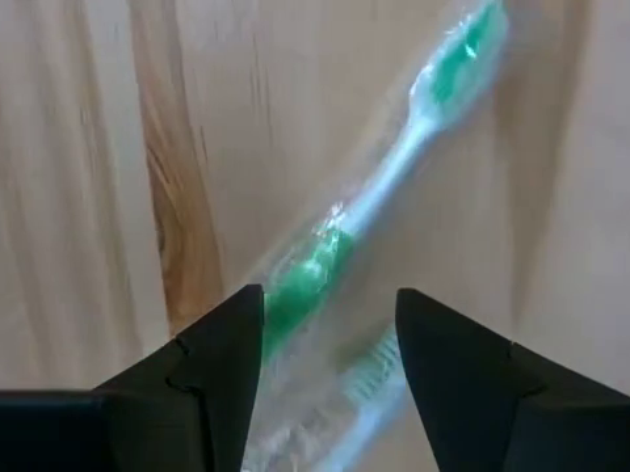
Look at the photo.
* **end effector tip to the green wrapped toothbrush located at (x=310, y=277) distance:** 1.1 cm
